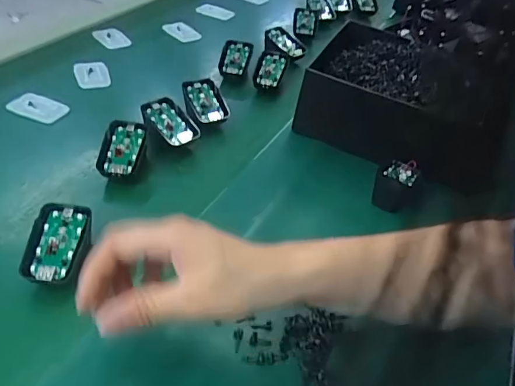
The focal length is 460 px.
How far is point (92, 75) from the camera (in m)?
0.650
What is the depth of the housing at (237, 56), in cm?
69.1
